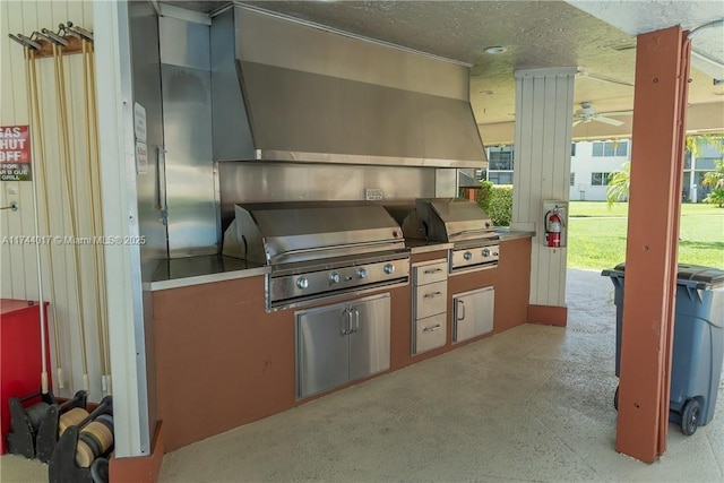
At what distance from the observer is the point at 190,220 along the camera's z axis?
3328mm

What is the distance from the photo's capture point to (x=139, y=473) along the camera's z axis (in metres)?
2.25

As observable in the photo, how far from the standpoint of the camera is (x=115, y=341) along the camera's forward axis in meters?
2.17

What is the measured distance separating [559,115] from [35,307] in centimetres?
448

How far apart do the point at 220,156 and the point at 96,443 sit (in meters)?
1.84

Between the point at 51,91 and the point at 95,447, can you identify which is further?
the point at 51,91

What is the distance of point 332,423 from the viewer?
296cm

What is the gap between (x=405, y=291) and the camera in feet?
12.3

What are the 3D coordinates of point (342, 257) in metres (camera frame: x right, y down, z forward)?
(-0.13, 0.11, 3.36)

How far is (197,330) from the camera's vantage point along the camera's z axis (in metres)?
2.66

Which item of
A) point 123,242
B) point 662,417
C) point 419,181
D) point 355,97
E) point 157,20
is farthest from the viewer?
point 419,181

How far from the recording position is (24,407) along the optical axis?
8.70 feet

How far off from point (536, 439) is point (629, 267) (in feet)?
3.49

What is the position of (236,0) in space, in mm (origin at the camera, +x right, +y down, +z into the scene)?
(-766, -1477, 3055)

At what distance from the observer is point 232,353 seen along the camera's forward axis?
2818 millimetres

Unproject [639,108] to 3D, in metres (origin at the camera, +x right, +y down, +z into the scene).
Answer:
(1.34, -0.65, 2.41)

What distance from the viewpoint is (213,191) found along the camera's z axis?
343cm

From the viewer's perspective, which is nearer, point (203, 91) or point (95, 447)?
point (95, 447)

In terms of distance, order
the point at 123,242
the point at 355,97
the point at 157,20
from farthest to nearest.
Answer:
the point at 355,97
the point at 157,20
the point at 123,242

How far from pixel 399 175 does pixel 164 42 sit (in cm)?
234

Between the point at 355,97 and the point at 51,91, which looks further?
the point at 355,97

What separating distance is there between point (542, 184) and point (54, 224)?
4096 millimetres

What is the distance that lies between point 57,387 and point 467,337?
308 centimetres
